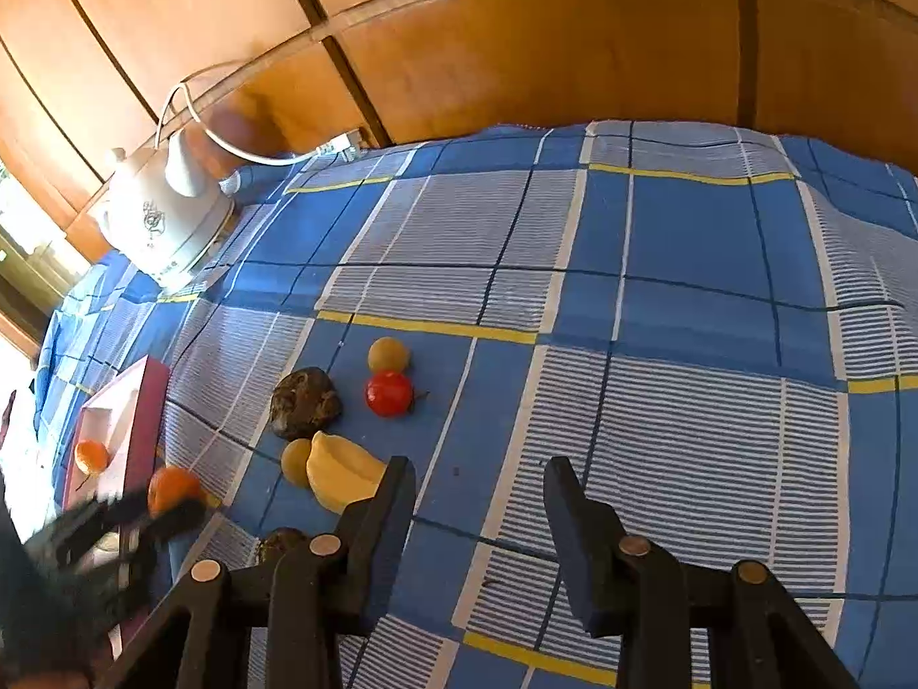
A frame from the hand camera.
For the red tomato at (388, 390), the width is 0.027 metres.
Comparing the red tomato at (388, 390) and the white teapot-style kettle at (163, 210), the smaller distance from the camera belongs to the red tomato.
